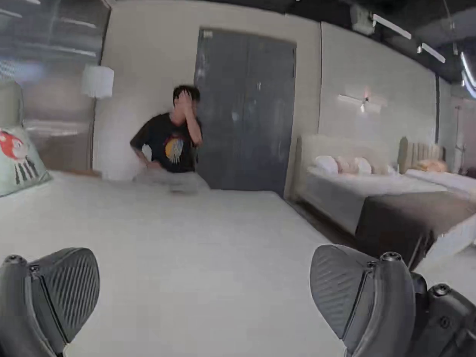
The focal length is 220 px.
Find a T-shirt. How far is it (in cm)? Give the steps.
Location: (170, 142)
Edge pixels: (144, 124), (195, 159)
Size in the image = √((195 − 144)² + (159 − 124)²) = 62 px
Actual size ≈ 49.7 cm
Distance = focal length × actual size ÷ size in the image = 220 × 49.7 ÷ 62 = 176.4 cm
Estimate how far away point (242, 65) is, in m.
2.853
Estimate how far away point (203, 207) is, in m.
1.045
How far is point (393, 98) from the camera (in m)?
3.018
